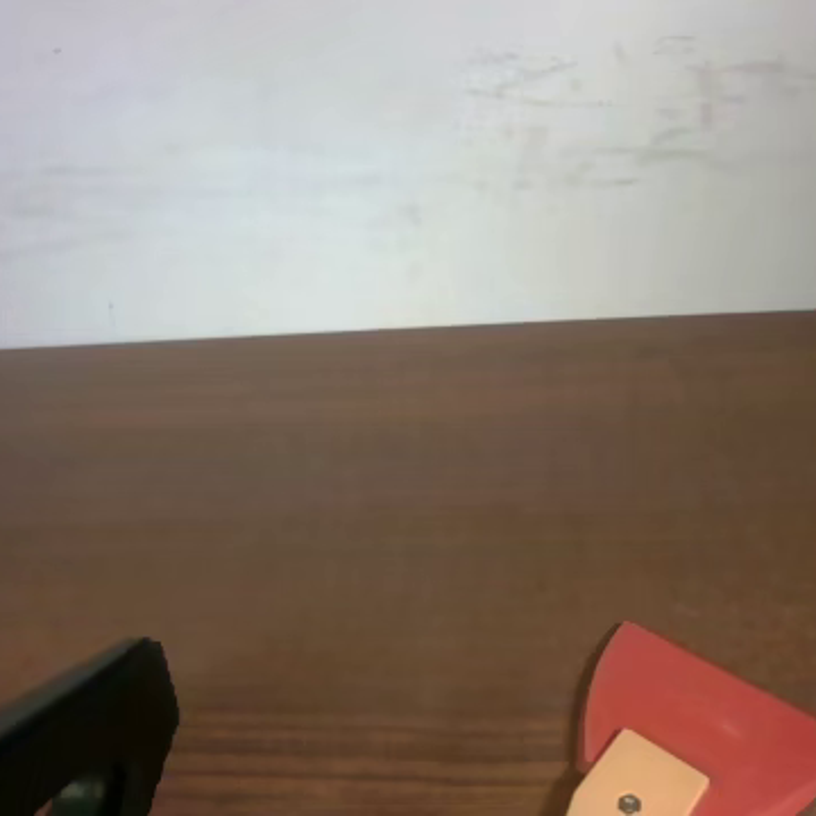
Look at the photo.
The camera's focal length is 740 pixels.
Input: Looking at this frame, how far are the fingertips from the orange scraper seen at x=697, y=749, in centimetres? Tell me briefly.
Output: About 19.8 centimeters straight-line.
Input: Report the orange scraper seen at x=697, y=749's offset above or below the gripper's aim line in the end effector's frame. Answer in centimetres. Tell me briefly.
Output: Move 14.8 centimeters down.
